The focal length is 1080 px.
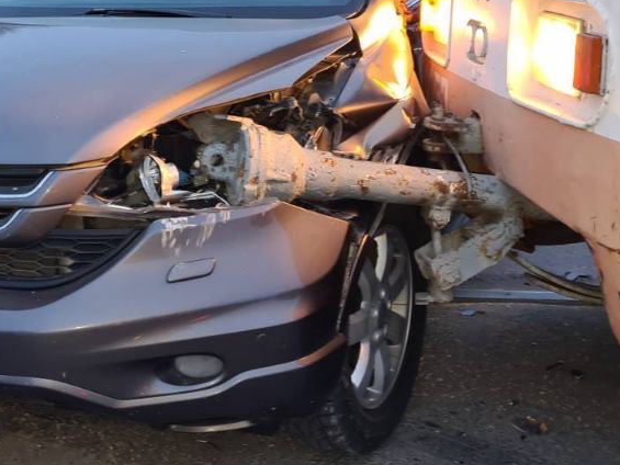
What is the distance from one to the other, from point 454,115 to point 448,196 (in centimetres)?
37

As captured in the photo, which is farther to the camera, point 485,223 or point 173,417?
point 485,223

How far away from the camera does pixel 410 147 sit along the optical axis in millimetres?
3546

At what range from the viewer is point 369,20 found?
3558mm

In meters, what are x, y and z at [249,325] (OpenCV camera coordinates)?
(-0.15, 0.22, 2.65)

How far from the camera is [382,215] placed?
3.21 metres

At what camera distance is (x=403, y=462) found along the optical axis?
134 inches

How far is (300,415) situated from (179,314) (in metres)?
0.46

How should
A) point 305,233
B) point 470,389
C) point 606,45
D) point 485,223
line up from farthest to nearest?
point 470,389 > point 485,223 > point 305,233 > point 606,45

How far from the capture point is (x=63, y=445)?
11.1 feet

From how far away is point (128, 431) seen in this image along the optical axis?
351cm

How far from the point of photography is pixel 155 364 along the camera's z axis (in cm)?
268

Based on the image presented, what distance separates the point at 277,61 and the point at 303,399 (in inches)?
37.6

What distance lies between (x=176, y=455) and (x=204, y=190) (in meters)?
0.98

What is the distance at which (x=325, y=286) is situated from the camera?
9.21 feet

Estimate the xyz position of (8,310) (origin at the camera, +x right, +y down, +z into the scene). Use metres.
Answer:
(-0.74, 0.19, 2.62)

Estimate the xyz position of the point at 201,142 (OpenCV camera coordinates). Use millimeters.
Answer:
(-296, -247, 2920)

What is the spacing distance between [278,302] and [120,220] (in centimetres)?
44

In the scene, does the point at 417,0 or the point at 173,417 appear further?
the point at 417,0

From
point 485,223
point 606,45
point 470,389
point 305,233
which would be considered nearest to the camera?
point 606,45

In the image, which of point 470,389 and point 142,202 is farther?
point 470,389

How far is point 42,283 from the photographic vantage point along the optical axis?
2.66 m

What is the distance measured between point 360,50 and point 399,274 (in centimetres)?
73
